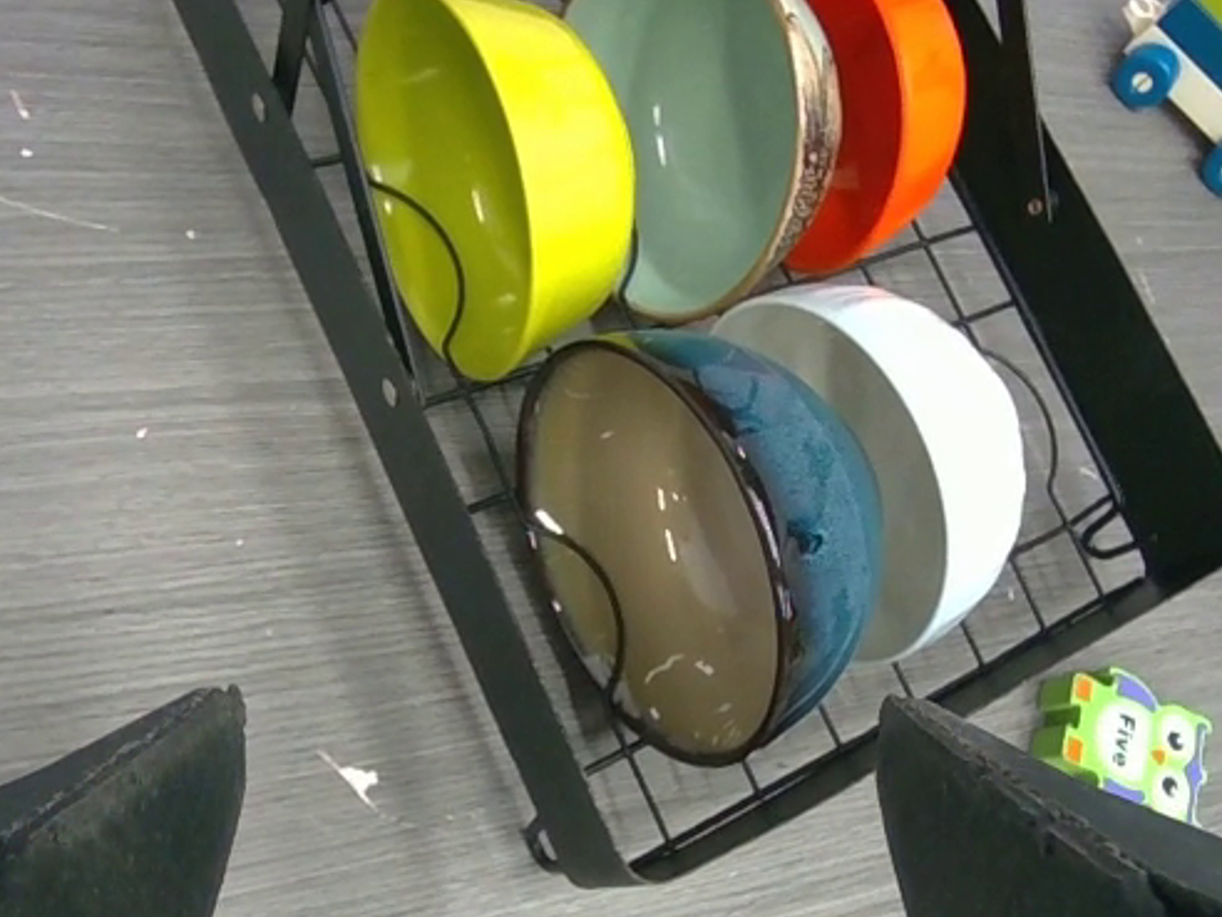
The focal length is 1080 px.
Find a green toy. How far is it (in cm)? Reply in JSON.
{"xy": [1121, 741], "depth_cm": 40.8}
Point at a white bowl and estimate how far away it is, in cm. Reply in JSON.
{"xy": [865, 344], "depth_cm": 28.1}
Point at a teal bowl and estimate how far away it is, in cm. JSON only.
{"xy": [696, 480], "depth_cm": 27.7}
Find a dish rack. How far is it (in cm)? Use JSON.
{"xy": [1136, 523], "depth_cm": 42.9}
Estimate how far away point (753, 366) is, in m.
0.27
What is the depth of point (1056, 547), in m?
0.45
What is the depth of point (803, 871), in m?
0.37
